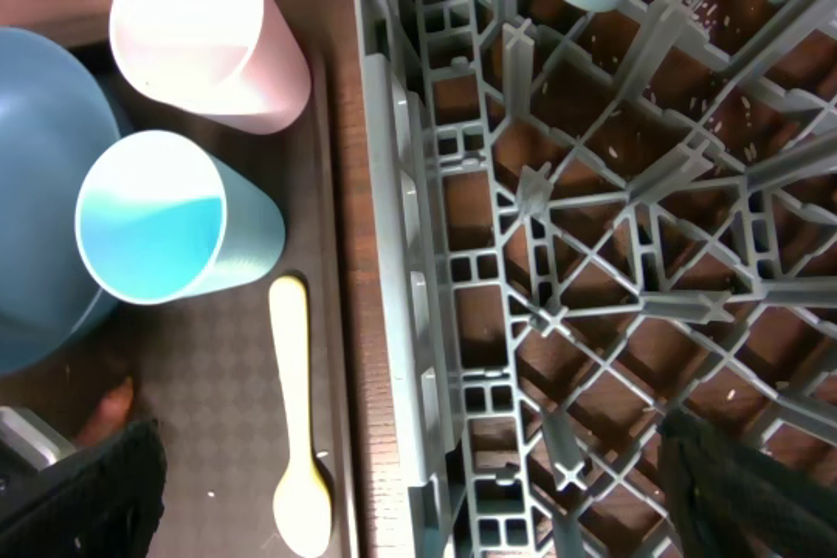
Straight-line distance, gripper fingertips to the spoon (inches)? Tell me briefly.
Answer: 8.5 inches from the fingertips.
